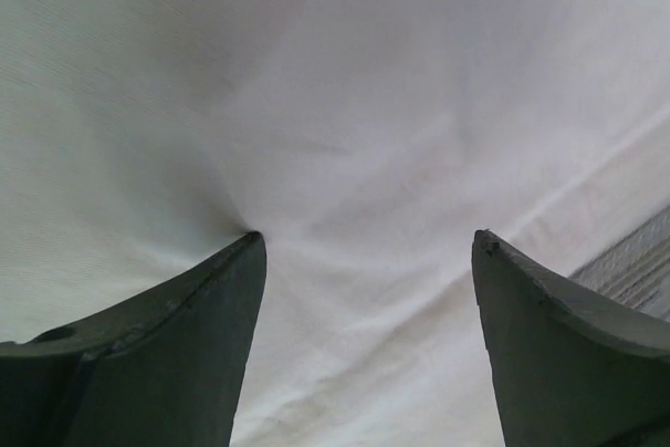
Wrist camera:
Estimate the distance from the fingertips to the cloth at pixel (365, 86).
1.9 inches
